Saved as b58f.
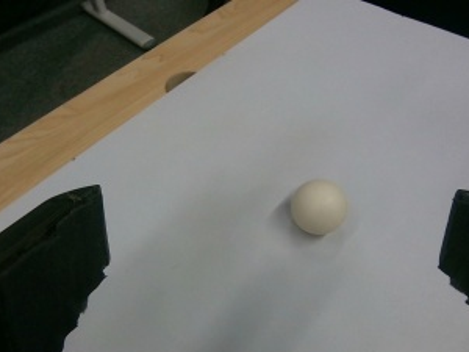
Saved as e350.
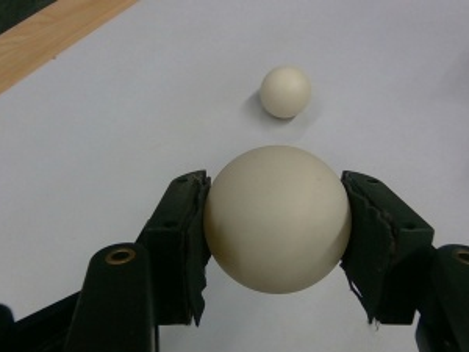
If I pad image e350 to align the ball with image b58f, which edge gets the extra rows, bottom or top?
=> Top
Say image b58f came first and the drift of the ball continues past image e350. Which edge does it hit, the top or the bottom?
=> The top
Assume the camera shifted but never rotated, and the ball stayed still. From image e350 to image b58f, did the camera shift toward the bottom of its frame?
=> No
